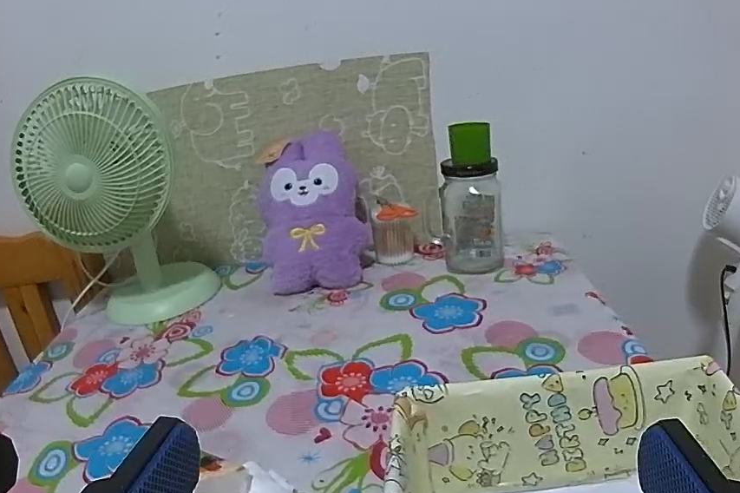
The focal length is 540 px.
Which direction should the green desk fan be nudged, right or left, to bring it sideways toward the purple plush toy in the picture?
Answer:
right
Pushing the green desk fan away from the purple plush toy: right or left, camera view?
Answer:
left
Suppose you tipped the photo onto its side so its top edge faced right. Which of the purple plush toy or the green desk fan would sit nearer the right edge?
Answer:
the green desk fan
